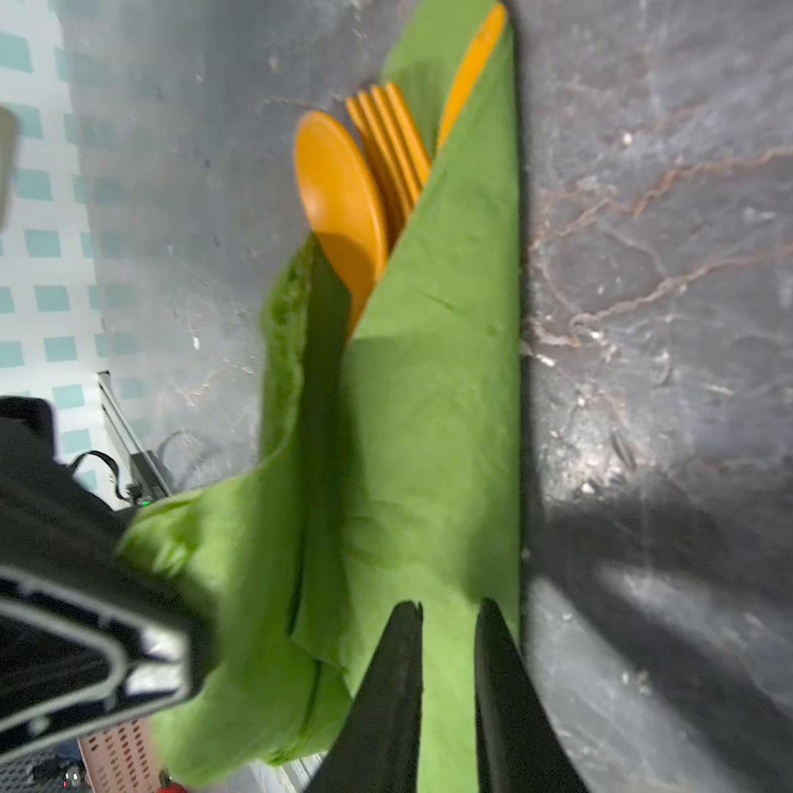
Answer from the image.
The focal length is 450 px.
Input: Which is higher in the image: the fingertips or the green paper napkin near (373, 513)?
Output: the green paper napkin near (373, 513)
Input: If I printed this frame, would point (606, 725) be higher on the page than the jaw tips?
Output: no
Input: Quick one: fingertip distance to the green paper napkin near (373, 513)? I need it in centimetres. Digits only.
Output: 3.4
